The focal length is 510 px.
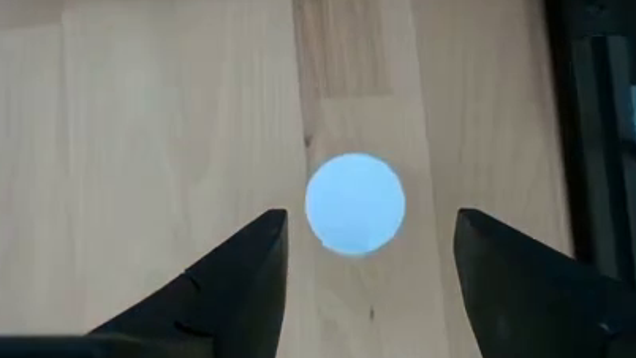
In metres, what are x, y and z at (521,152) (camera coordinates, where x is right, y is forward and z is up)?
(0.078, 0.194, 0.010)

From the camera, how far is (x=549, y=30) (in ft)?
0.638

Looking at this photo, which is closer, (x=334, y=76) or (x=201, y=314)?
(x=201, y=314)

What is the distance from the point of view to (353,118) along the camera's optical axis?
0.198 m

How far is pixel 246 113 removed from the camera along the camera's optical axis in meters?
0.200

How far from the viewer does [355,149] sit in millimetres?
198

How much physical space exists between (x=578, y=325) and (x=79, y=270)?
18.9 cm

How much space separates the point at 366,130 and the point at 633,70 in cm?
9.4

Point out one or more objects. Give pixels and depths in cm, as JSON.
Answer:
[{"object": "white-capped bottle", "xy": [358, 203], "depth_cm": 13.5}]

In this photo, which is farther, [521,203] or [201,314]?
[521,203]

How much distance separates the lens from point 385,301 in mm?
197

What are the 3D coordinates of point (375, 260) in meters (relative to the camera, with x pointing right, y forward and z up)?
(0.022, 0.197, -0.031)

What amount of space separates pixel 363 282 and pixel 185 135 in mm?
89

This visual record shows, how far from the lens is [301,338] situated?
19.8 cm

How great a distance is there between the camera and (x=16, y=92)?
0.675 ft

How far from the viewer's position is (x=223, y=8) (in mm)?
201

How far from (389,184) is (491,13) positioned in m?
0.102
